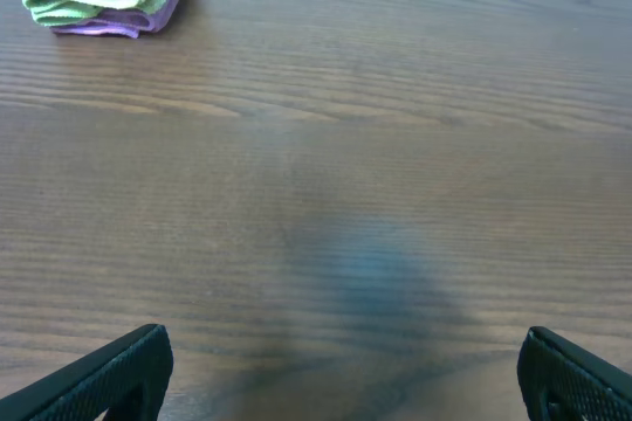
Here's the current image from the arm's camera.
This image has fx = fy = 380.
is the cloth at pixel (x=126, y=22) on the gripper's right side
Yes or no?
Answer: no
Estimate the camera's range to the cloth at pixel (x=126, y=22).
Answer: 12.7 in
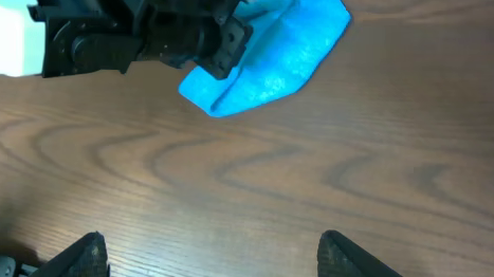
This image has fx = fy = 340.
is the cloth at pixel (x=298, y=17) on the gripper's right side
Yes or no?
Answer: yes
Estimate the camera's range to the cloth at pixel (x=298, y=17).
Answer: 18.3 in
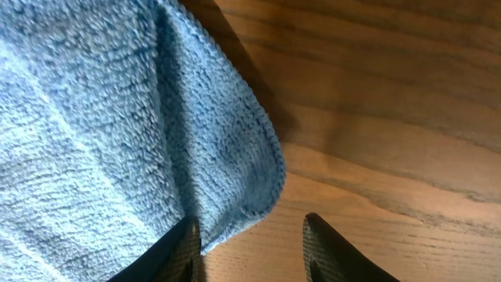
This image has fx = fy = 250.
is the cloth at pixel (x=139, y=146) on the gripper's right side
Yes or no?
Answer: no
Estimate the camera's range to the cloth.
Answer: 4.0 in
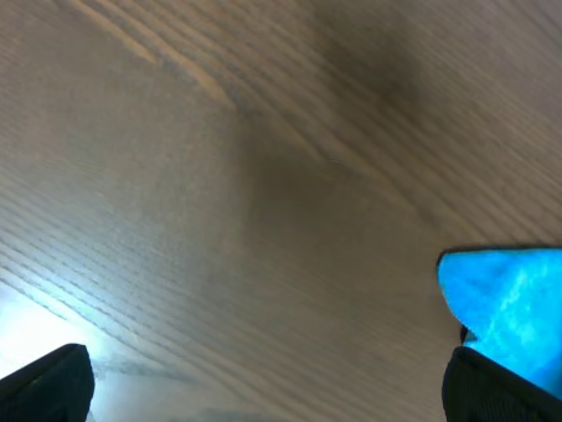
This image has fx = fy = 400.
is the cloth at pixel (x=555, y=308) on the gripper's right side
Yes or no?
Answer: yes
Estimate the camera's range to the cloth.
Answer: 13.4 in
